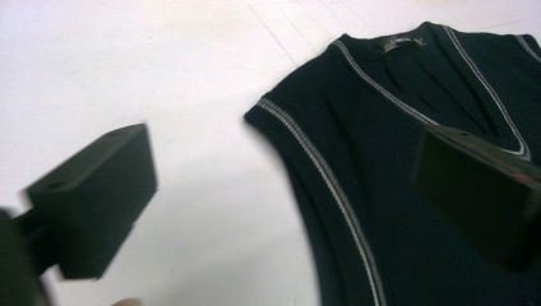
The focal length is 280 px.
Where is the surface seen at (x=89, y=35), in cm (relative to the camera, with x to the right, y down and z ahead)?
(-14.7, -9.6, 22.3)

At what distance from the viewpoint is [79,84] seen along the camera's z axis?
0.19 meters

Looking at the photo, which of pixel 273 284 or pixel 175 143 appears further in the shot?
pixel 175 143

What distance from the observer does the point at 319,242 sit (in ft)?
0.53

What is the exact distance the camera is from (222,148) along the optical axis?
0.608 ft

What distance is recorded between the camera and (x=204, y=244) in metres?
0.15

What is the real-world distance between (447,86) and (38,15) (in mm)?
370

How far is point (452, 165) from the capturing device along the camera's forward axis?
76 mm

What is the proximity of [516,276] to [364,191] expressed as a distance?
4.03 inches

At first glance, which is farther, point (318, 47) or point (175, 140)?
point (318, 47)

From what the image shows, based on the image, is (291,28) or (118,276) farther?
(291,28)

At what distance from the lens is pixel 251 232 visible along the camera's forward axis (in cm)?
15.8

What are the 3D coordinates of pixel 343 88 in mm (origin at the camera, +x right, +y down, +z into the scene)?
(63, -56, 239)

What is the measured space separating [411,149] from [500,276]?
9.5 cm

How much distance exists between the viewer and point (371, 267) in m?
0.15

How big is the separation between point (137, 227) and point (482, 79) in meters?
0.34

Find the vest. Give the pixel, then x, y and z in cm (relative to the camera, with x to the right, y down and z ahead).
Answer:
(356, 128), at (6.6, -1.9, 21.3)

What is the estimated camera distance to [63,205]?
0.06m
